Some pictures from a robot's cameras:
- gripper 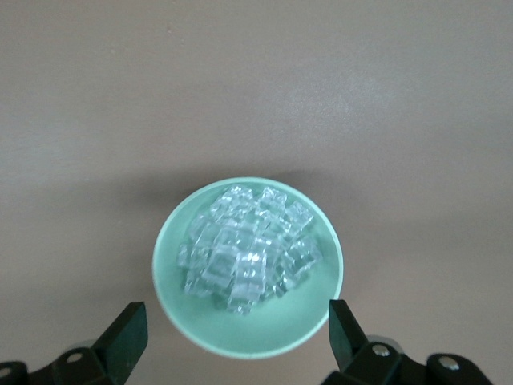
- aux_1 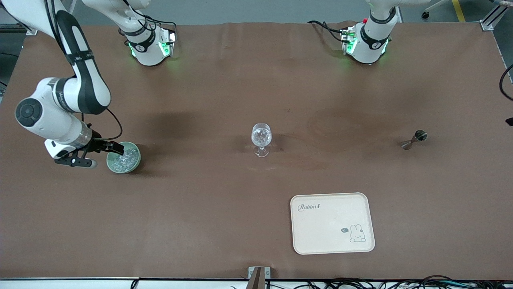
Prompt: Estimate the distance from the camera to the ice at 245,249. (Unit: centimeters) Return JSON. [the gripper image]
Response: {"value_cm": 25.8}

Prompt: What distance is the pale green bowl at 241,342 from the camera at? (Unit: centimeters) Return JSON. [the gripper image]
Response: {"value_cm": 24.5}

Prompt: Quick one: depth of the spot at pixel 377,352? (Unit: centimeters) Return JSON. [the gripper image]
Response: {"value_cm": 10.3}

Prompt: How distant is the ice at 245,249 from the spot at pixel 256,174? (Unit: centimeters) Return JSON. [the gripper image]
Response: {"value_cm": 6.4}

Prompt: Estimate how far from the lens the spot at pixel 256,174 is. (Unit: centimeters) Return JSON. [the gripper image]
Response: {"value_cm": 26.6}

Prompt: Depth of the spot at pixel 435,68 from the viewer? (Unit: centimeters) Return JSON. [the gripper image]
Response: {"value_cm": 24.8}

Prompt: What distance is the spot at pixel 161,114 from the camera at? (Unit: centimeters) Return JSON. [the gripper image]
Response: {"value_cm": 25.9}

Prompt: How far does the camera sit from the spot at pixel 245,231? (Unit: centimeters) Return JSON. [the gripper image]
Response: {"value_cm": 25.5}

